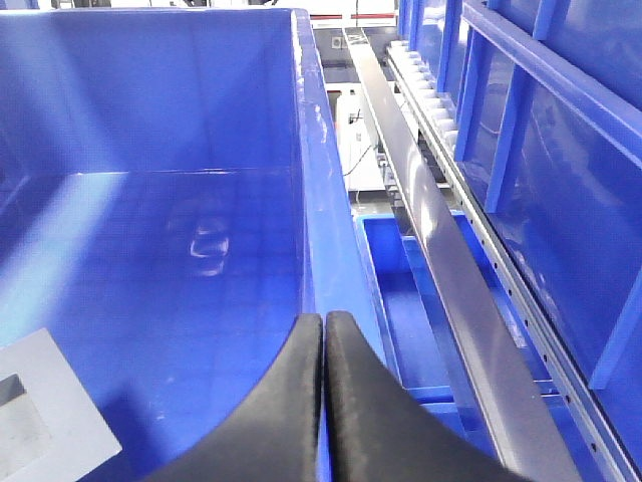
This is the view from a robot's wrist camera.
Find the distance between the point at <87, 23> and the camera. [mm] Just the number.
450
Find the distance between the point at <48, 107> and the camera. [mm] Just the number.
494
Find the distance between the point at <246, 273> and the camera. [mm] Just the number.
413
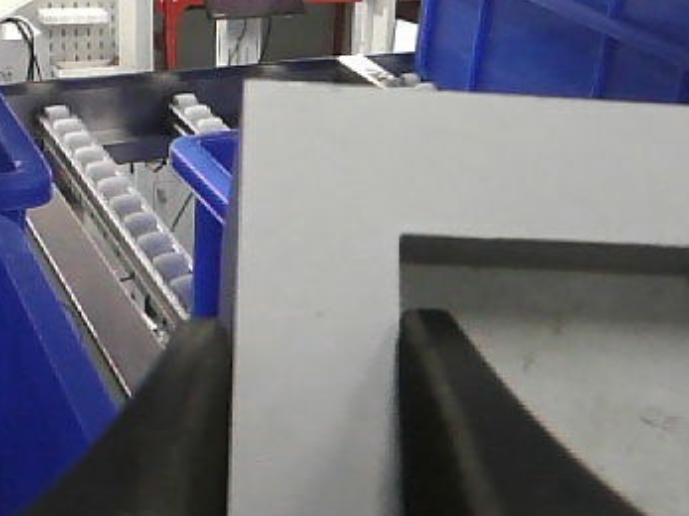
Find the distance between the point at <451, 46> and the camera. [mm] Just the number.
1212
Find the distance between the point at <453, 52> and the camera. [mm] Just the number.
1209
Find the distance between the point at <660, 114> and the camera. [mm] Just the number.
133
